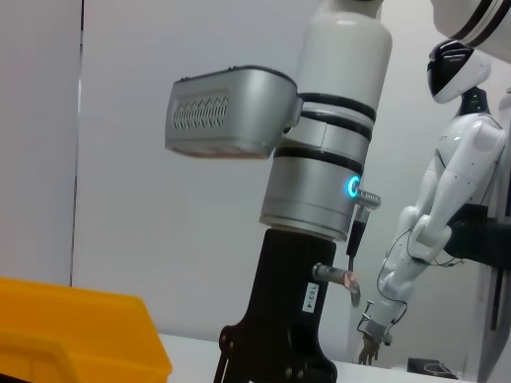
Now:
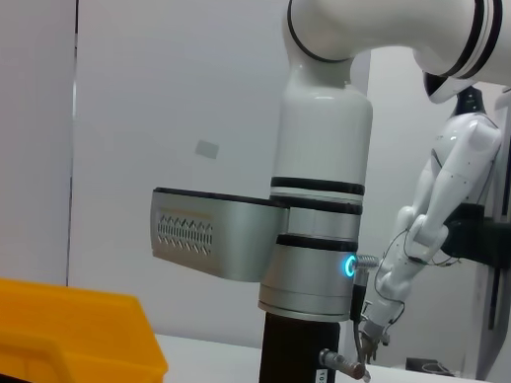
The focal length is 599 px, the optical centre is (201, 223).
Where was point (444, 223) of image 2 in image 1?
[447, 224]
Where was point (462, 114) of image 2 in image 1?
[466, 115]
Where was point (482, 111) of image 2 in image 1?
[487, 111]
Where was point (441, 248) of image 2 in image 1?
[444, 248]
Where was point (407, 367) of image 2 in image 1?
[409, 368]
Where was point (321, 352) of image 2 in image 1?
moved
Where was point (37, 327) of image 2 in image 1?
[42, 327]
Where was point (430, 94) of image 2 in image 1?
[435, 94]
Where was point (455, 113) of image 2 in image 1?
[459, 113]
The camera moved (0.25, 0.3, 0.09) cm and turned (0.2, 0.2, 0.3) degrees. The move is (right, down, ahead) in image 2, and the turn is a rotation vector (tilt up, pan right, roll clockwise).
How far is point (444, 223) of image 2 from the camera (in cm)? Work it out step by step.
In image 1: (447, 224)
Lens distortion: small
With the camera's turn undone = (447, 224) rotated by (-0.2, -0.2, -0.3) degrees = (445, 225)
Disparity in y = 225 − 223 = 2 px, too small to triangulate
Estimated depth ≈ 200.2 cm
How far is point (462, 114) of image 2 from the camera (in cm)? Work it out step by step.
In image 1: (466, 115)
Lens distortion: small
With the camera's turn undone = (466, 115) rotated by (-0.2, -0.2, -0.3) degrees = (463, 116)
Disparity in y = 116 − 114 = 2 px, too small to triangulate
Estimated depth ≈ 198.1 cm
